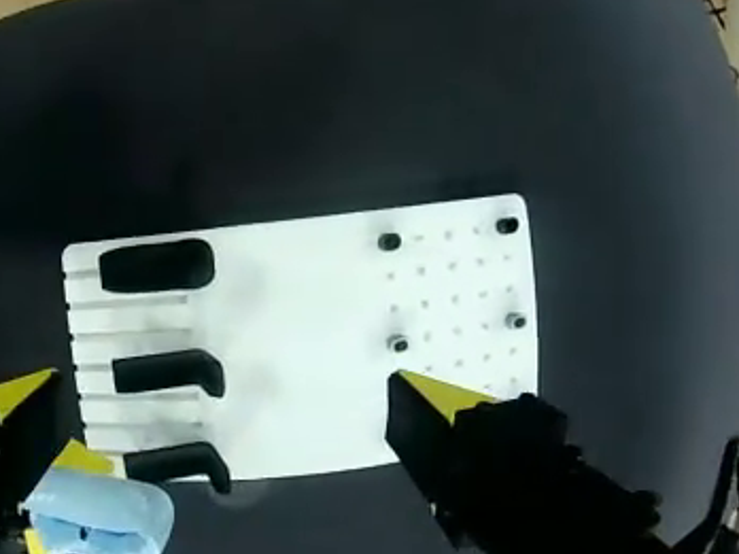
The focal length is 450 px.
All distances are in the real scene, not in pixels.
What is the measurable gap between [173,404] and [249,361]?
0.177 ft

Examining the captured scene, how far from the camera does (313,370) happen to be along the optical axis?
0.844 feet

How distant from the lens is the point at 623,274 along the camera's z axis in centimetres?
30.9

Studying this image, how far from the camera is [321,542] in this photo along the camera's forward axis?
0.27m

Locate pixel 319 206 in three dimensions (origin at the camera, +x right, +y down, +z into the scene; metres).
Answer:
(-0.029, -0.041, 0.262)

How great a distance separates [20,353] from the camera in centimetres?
22.7

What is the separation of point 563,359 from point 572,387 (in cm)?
2.4

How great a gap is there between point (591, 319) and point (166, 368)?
28.5 centimetres

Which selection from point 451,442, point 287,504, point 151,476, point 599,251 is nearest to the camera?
point 451,442

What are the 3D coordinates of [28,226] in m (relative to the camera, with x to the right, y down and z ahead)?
(-0.215, -0.028, 0.225)

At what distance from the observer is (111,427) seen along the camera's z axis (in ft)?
0.77

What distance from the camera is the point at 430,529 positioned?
0.28 meters

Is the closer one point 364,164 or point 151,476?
point 151,476

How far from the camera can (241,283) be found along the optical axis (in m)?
0.25

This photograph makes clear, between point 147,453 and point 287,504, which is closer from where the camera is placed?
point 147,453

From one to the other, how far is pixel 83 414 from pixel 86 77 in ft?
0.74

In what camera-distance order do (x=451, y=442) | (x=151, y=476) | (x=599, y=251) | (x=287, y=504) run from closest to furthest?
(x=451, y=442), (x=151, y=476), (x=287, y=504), (x=599, y=251)

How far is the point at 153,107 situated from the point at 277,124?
0.08 meters

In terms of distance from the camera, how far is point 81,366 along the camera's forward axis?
0.23 meters

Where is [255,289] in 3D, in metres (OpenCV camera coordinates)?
(-0.064, 0.008, 0.250)

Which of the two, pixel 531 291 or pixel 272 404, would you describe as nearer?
pixel 272 404

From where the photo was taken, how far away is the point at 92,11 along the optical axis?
22.7 centimetres

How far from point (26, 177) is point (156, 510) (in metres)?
0.23
